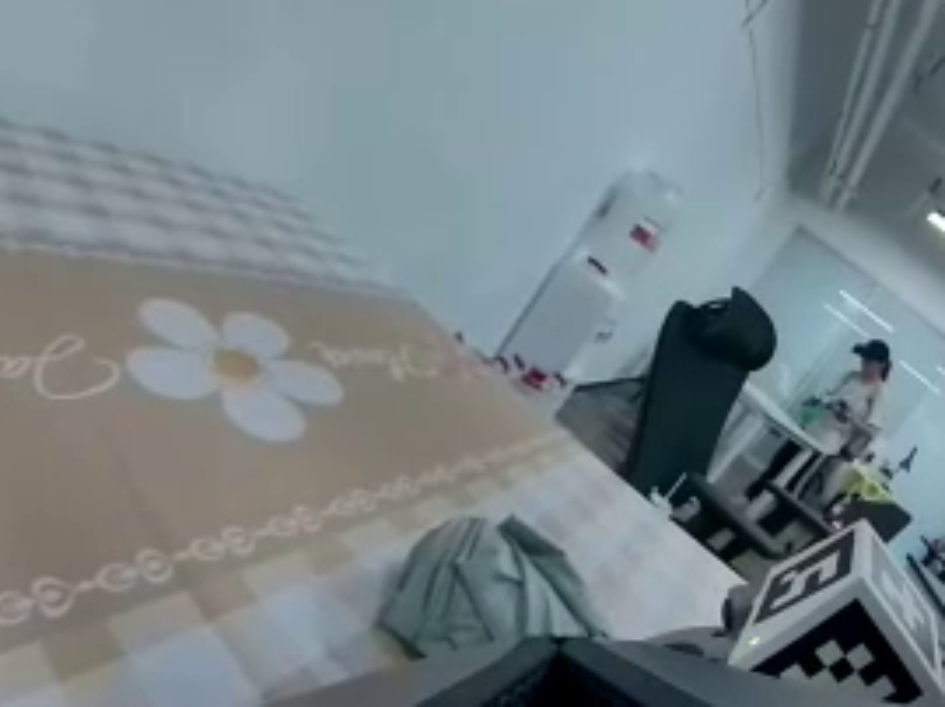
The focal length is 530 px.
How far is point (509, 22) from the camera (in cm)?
106.2
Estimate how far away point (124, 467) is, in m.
0.244
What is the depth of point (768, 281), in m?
4.439
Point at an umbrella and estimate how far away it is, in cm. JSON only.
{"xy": [477, 582], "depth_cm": 26.0}
